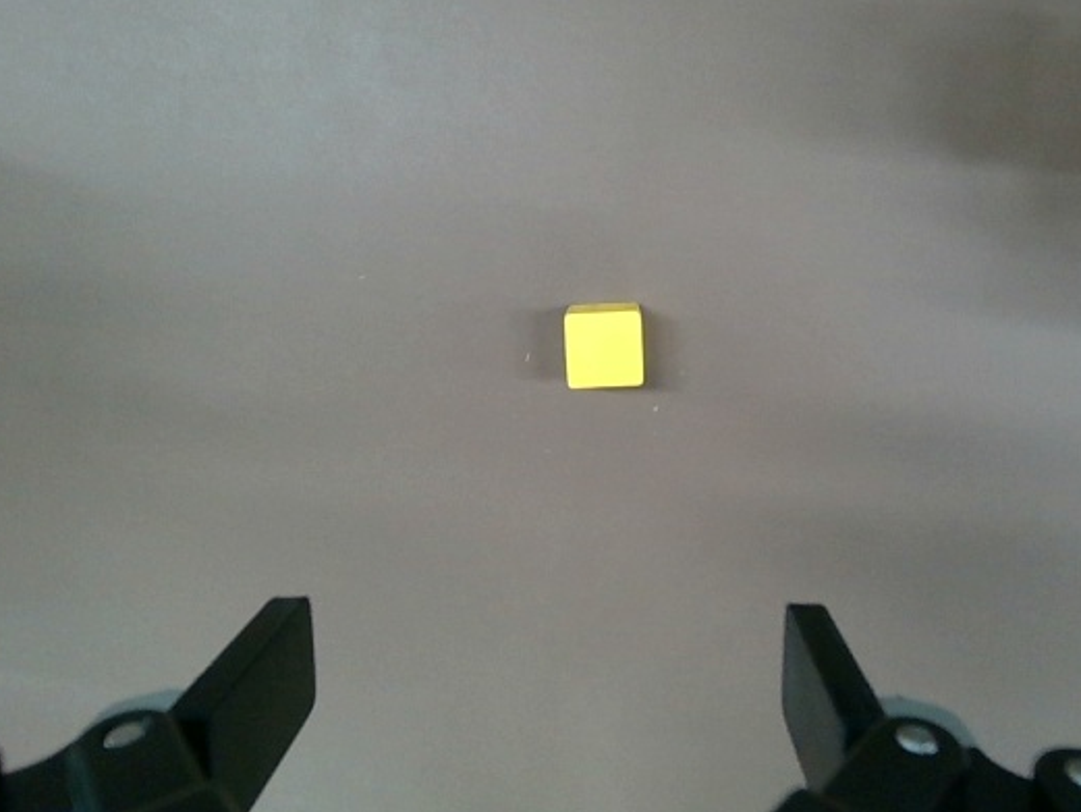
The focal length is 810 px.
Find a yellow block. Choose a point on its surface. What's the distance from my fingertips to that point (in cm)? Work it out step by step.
Where the fingertips would meet: at (556, 624), depth ≈ 16.4 cm
Yellow block: at (600, 333), depth ≈ 52.1 cm
Ahead = object depth - fingertip depth = 52.1 - 16.4 = 35.7 cm
Right of the fingertips ≈ 0.5 cm
Down from the fingertips ≈ -5.8 cm
Distance = √(ahead² + right² + down²) = √(35.7² + 0.5² + (-5.8)²) = 36.2 cm
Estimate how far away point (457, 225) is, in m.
0.566
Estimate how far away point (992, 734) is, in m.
0.601
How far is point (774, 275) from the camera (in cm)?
56.0
